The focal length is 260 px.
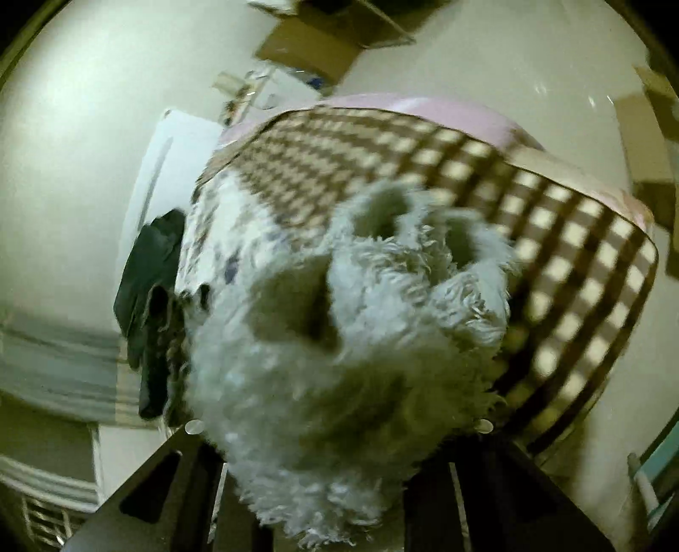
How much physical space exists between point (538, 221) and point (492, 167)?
0.059m

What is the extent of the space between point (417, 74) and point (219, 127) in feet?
4.433

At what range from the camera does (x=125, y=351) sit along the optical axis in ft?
5.968

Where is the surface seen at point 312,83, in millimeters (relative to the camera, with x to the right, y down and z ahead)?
(-151, -1384, 1406)

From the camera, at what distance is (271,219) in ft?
1.235

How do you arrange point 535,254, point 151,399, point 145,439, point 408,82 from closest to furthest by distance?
point 535,254, point 151,399, point 408,82, point 145,439

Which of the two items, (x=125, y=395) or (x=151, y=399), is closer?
(x=151, y=399)

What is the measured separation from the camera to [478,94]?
0.722 meters

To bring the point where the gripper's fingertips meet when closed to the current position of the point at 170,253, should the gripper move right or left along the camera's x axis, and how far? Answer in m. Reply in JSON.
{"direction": "left", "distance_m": 0.985}

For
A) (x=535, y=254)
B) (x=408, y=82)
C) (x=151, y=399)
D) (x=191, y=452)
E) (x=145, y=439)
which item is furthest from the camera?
(x=145, y=439)

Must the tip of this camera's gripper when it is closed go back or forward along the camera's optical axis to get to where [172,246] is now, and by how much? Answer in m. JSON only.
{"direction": "forward", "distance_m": 1.272}

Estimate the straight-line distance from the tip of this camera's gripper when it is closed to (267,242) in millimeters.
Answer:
279

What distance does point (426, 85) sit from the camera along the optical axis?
0.921 meters

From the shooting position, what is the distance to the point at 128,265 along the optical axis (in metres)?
1.362

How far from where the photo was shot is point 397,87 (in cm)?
106.3

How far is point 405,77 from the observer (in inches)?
40.16

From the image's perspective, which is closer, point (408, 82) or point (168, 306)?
point (168, 306)

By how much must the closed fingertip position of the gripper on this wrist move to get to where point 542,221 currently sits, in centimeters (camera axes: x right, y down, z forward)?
(13.9, -8.2, 0.5)

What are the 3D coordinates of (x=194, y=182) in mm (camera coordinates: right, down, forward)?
(-1023, -774, 1639)

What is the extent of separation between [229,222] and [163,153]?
5.032 ft

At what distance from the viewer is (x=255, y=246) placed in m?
0.397

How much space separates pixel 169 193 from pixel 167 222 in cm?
25.4

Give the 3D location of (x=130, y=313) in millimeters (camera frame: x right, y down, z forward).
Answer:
(-1273, 156, 1304)

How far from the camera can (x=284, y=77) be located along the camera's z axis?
1.283m

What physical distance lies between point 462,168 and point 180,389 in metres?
0.574

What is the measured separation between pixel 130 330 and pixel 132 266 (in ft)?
1.353

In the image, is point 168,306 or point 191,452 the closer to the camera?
point 191,452
